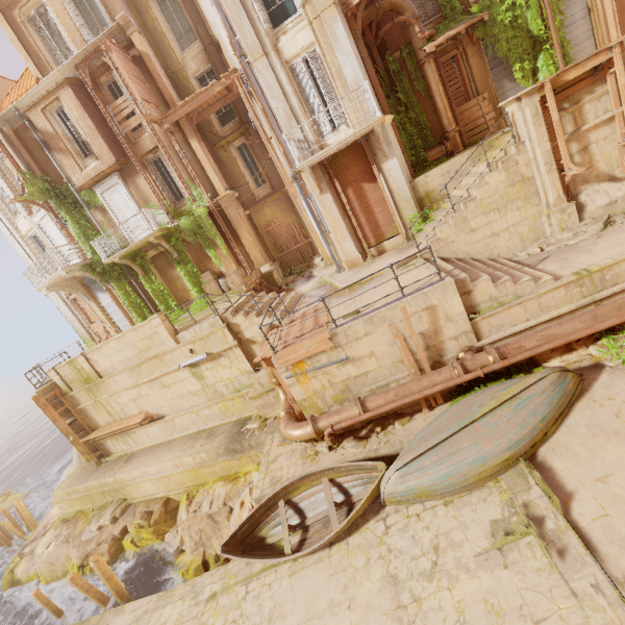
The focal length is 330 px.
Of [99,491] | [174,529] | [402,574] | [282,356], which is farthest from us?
[99,491]

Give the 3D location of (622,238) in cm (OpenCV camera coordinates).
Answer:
(839, -200, 927)

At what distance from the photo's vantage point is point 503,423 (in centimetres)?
720

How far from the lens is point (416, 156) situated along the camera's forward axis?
554 inches

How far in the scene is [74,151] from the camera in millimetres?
16830

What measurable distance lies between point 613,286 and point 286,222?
1462 centimetres

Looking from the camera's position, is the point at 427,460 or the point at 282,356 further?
the point at 282,356

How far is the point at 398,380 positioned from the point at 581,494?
452 cm

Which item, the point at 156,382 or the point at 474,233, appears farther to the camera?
the point at 156,382

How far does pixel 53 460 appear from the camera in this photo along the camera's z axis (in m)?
35.2

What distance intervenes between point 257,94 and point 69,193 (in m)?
12.2

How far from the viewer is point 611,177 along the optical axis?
419 inches

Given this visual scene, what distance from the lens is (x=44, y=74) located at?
16059 millimetres

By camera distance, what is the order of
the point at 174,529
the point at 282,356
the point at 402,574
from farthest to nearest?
the point at 174,529 > the point at 282,356 > the point at 402,574

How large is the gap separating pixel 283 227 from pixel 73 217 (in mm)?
11474

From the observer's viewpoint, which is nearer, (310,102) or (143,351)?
(310,102)

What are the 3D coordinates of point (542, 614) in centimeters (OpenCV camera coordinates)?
(347, 456, 501)

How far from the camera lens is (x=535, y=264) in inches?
405

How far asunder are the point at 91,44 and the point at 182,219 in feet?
27.3

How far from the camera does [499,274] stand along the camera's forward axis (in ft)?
30.2

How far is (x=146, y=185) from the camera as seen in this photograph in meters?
17.6

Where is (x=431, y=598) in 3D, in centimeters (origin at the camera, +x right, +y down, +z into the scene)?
(219, 527, 606)

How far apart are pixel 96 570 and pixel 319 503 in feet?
30.7
